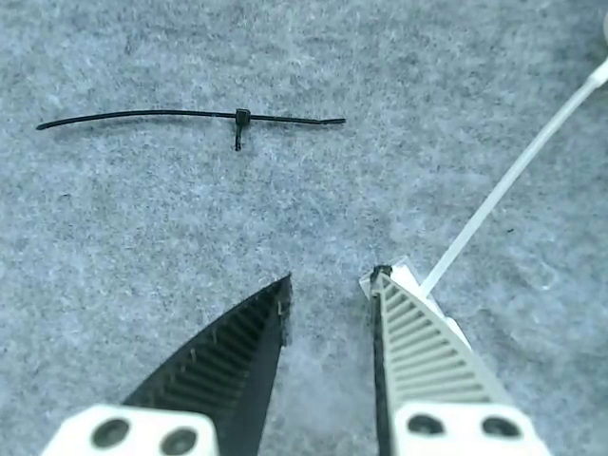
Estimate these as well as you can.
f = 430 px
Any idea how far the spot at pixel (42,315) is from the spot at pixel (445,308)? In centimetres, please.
approximately 15.0 centimetres

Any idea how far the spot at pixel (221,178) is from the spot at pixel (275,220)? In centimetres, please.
approximately 2.4 centimetres

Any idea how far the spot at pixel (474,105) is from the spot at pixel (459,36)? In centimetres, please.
approximately 2.2 centimetres

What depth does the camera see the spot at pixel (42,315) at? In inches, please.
approximately 6.5 inches

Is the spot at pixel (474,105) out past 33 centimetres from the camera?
no

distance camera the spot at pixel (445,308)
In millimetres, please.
approximately 143 millimetres

